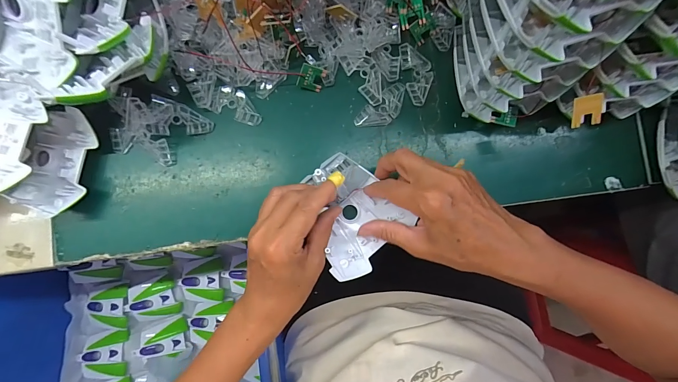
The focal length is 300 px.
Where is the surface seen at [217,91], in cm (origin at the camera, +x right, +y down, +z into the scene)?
(-12.5, -10.3, 31.5)

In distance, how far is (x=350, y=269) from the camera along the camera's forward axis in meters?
0.301

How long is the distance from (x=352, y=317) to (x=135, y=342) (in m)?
0.528

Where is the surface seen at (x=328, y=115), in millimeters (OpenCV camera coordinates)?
(-11, -82, 329)

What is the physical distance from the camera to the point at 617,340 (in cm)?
26.1

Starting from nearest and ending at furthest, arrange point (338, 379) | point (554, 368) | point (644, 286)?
point (644, 286), point (338, 379), point (554, 368)

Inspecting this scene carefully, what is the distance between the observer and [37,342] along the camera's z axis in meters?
0.555

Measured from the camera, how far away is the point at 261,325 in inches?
10.36

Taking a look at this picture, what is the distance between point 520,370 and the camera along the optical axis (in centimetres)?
34.1

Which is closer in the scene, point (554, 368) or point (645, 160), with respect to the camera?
point (645, 160)

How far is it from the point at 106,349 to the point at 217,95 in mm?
638

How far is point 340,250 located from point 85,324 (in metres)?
0.689

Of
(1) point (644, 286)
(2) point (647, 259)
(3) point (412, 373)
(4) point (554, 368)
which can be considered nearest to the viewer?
(1) point (644, 286)

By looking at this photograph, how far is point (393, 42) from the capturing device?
0.330m

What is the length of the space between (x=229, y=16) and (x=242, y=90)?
71 millimetres

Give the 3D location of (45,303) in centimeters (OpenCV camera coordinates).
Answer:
(-55.7, 21.3, 57.8)

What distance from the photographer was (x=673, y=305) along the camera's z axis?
9.48 inches

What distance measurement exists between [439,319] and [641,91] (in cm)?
32.8

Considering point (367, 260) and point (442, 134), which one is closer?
point (367, 260)

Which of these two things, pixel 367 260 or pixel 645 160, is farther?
pixel 645 160

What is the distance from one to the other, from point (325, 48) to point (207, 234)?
0.228 metres

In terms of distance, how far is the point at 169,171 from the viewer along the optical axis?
31.4 centimetres

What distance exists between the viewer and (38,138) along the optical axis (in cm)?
30.3
